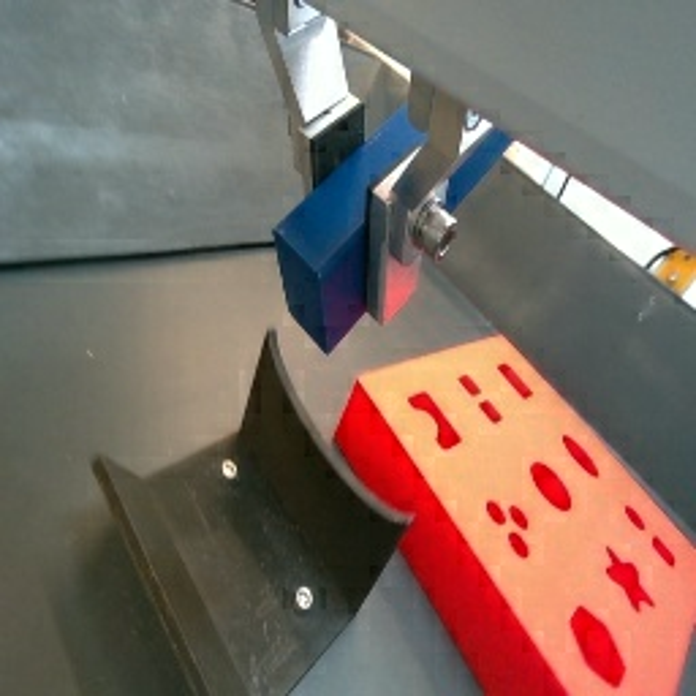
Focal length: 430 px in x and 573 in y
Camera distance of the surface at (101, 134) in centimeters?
~35.4 cm

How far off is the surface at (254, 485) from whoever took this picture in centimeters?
~27.4 cm

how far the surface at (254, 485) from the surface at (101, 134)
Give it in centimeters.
~26.1 cm

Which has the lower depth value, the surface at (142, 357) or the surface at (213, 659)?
the surface at (213, 659)

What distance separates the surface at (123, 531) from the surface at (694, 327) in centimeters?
~58.5 cm

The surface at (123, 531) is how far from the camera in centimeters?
~19.6 cm

